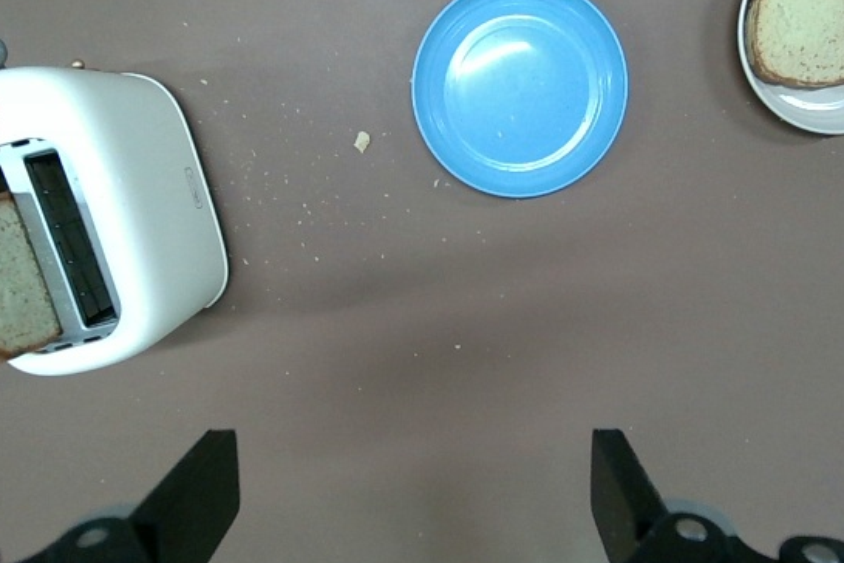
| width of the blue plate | 198 mm |
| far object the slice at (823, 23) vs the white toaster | the slice |
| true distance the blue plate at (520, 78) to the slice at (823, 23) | 282 mm |
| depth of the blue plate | 561 mm |
